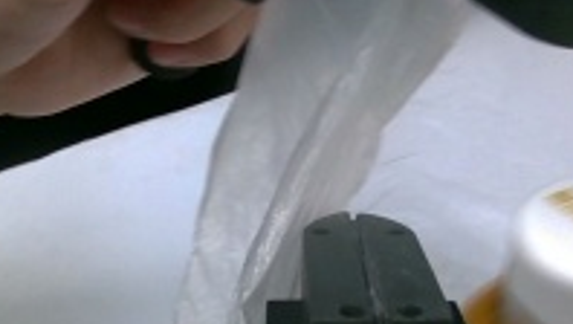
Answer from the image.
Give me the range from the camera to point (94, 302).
0.349 m
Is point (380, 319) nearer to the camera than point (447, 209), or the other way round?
point (380, 319)
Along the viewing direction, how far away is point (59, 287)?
0.365 m
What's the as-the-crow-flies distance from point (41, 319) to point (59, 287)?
0.023 m
